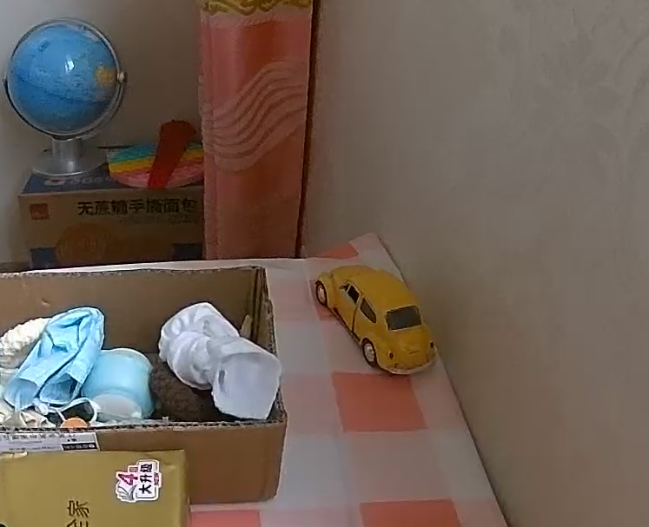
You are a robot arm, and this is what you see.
[INFO] camera depth of the crumpled blue mask: 0.35 m
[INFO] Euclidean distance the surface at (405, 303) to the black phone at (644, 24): not in frame
[INFO] depth to the open cardboard box at (232, 465): 0.31 m
[INFO] depth excess of the surface at (182, 97) over the surface at (105, 93): 0.21 m
